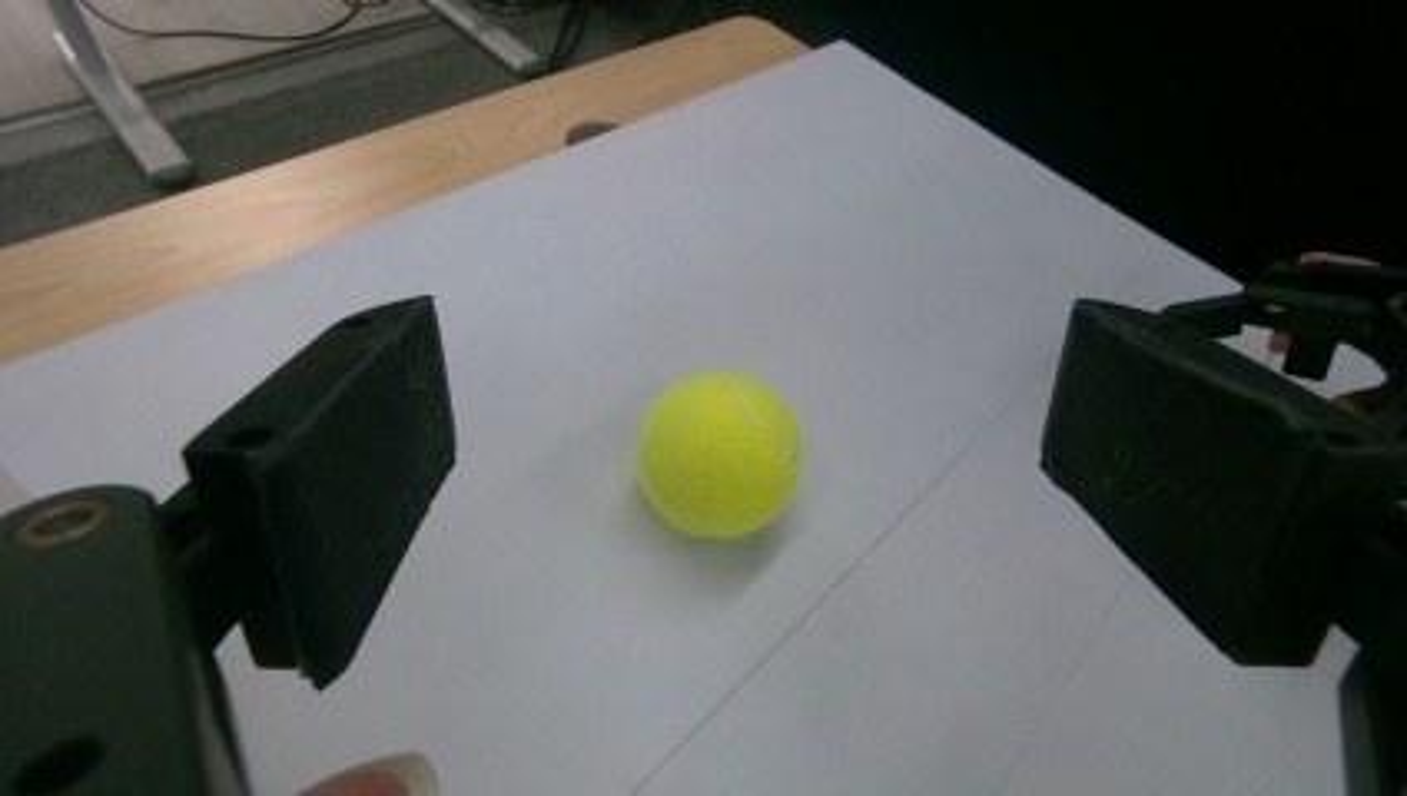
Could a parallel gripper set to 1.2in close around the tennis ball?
no

